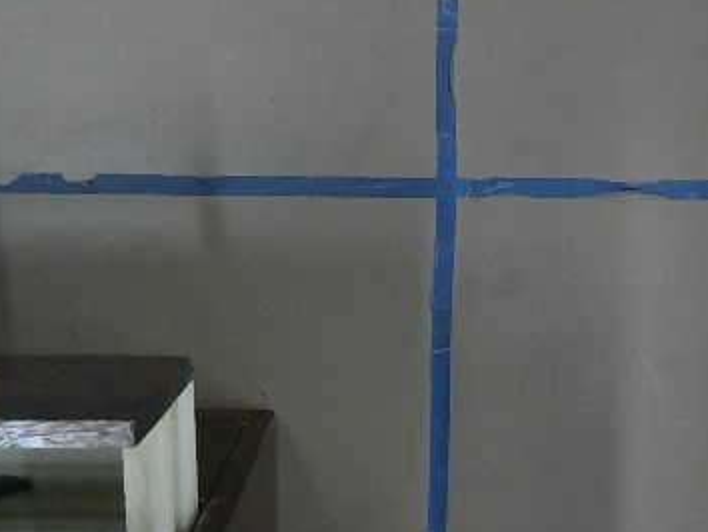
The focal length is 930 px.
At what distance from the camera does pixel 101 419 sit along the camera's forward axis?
31.6 centimetres

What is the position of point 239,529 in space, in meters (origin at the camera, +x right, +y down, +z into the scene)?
(-0.047, 0.108, 0.383)

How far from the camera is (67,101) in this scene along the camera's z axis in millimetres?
466

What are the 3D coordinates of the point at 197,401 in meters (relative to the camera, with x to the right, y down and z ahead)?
(-0.082, 0.071, 0.492)

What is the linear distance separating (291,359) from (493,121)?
15.9cm

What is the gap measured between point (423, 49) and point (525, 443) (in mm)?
210

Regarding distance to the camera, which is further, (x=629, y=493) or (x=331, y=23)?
(x=629, y=493)

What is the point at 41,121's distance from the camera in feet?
1.54

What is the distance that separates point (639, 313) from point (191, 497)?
0.25 m

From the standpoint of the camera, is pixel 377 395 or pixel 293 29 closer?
pixel 293 29

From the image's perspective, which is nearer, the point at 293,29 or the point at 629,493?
the point at 293,29

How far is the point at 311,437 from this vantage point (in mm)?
492

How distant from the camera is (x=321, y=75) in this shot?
45.7 centimetres

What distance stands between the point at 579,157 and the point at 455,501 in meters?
0.19

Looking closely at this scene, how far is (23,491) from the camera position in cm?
36.8

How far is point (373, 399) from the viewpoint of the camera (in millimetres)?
486

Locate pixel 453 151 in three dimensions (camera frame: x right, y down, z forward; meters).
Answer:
(0.049, -0.057, 0.461)

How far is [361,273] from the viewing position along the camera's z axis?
0.47m

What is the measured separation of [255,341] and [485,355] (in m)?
0.12

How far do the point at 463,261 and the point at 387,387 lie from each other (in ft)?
0.25

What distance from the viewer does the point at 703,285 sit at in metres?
0.47
